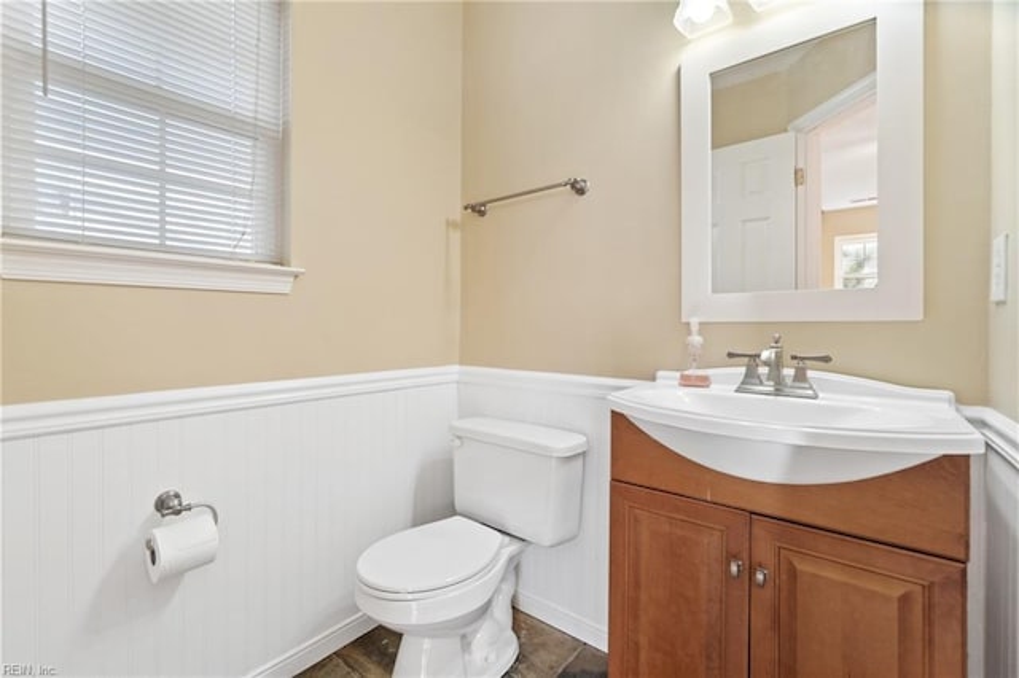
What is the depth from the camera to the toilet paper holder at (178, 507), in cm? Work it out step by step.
Opposite edges: (153, 503), (217, 511)
True size across the line of sight ≈ 16.4 cm
Apparent size = √((217 − 153)² + (511 − 503)²) = 64 px
Focal length ≈ 470 px
Distance from the camera = focal length × true size ÷ apparent size = 470 × 16.4 ÷ 64 = 120.4 cm
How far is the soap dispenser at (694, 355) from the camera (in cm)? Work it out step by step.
Opposite edges: (694, 317), (694, 388)
True size across the line of sight ≈ 19.9 cm
Apparent size = 388 − 317 = 71 px
Distance from the camera = focal length × true size ÷ apparent size = 470 × 19.9 ÷ 71 = 131.7 cm
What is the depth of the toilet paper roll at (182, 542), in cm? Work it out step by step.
Opposite edges: (145, 557), (219, 531)
True size across the line of sight ≈ 19.1 cm
Apparent size = √((219 − 145)² + (557 − 531)²) = 78 px
Distance from the camera = focal length × true size ÷ apparent size = 470 × 19.1 ÷ 78 = 115.1 cm
